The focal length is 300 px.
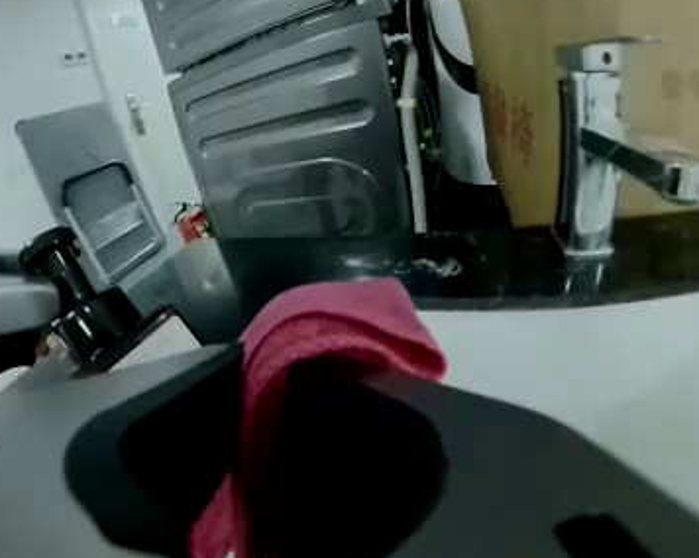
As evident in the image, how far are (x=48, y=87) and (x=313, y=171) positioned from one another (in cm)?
196.9

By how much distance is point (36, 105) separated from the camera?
2.984 feet

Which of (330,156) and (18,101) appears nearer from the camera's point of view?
(330,156)

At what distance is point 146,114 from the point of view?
1683 millimetres

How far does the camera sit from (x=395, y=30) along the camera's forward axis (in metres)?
0.435

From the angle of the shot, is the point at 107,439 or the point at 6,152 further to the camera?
the point at 6,152

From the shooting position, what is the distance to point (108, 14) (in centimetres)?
113.3

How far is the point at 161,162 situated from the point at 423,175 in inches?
87.33

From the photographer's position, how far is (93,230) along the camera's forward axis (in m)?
1.283

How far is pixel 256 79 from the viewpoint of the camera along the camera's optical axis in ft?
1.520

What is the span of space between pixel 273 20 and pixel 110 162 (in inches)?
64.24

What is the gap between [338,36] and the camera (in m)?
0.398

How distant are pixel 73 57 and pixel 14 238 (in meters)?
1.284

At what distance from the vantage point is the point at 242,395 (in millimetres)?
97

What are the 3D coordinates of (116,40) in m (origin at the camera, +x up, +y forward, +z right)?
(1.722, 1.269, -1.657)

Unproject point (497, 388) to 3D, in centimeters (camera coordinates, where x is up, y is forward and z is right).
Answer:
(-7.3, 19.7, 9.7)

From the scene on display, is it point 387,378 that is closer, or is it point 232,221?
point 387,378

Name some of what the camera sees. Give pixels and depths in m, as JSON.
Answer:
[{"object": "dispenser", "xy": [79, 293], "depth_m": 0.117}]
